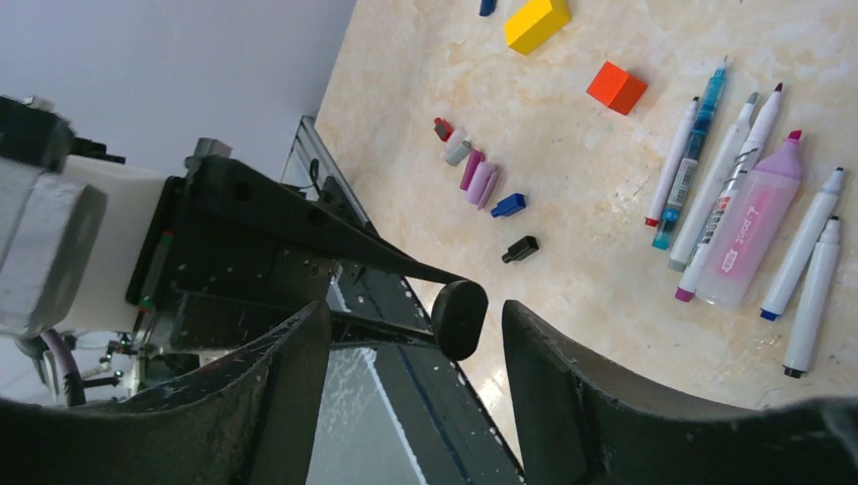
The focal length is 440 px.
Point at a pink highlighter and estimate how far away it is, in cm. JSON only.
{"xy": [755, 214], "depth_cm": 23.9}
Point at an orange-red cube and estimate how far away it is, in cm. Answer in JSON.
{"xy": [617, 88], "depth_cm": 29.9}
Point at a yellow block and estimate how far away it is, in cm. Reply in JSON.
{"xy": [540, 19], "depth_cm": 36.3}
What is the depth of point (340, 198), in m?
0.668
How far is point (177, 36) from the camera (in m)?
0.677
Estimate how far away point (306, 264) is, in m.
0.202
